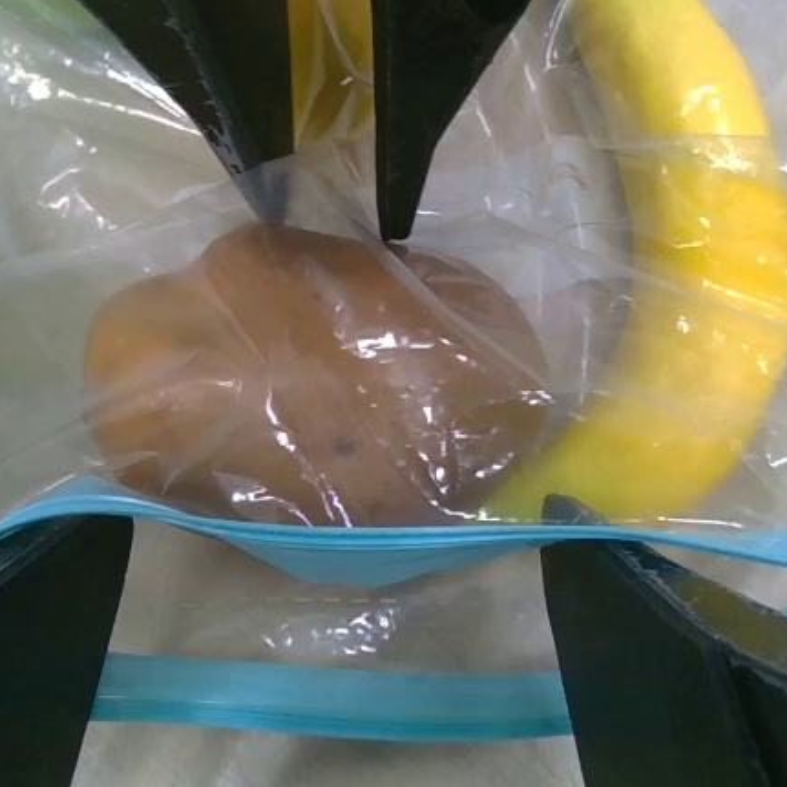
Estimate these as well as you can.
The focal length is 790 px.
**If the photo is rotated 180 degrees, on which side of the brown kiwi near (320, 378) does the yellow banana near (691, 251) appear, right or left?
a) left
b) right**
a)

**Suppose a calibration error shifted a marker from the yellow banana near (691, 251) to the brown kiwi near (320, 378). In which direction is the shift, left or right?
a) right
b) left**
b)

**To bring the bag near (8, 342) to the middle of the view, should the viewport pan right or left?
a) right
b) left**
b)

